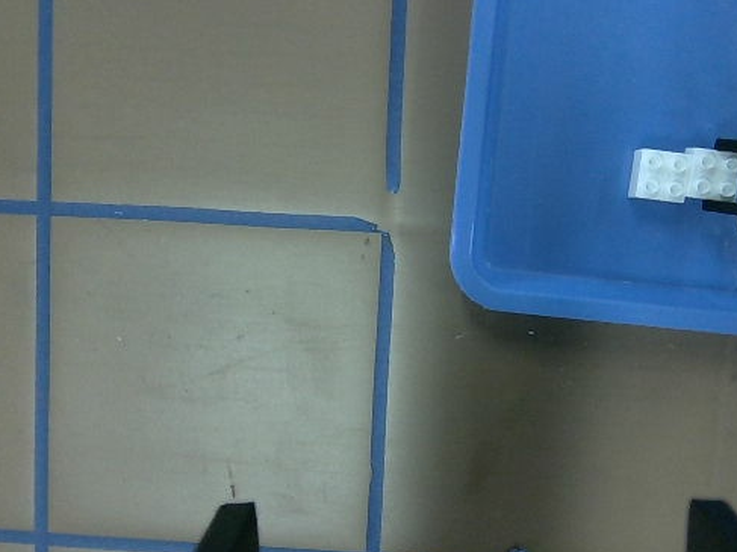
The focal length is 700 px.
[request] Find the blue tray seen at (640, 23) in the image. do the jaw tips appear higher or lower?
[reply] lower
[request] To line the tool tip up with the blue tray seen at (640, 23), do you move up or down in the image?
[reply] up
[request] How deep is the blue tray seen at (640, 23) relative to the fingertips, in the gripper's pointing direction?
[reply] roughly 33.2 cm
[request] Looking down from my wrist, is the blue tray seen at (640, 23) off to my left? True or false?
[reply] false
